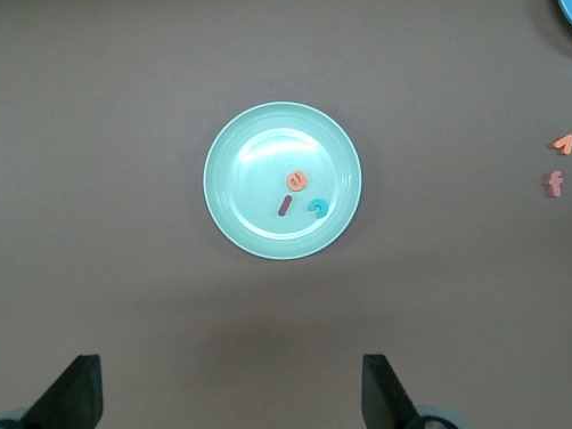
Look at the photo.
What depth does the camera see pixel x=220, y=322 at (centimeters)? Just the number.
58.8
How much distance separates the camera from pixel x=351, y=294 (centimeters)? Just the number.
59.0
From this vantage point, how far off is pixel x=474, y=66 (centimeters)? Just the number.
57.4
